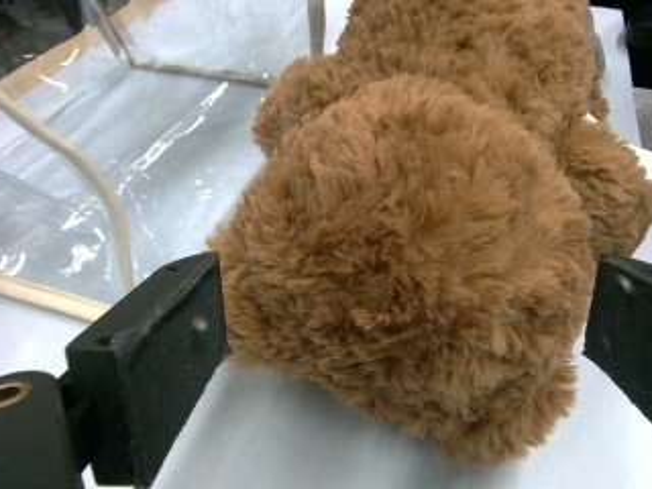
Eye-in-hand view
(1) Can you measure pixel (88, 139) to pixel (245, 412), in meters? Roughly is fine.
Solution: 0.27 m
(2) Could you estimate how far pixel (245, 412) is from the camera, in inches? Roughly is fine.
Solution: 8 in
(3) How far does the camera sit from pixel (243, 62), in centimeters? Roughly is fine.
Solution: 42 cm
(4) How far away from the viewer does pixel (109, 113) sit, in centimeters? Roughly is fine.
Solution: 38 cm
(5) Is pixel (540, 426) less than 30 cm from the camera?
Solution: Yes
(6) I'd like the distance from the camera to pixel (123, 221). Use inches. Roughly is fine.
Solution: 12 in
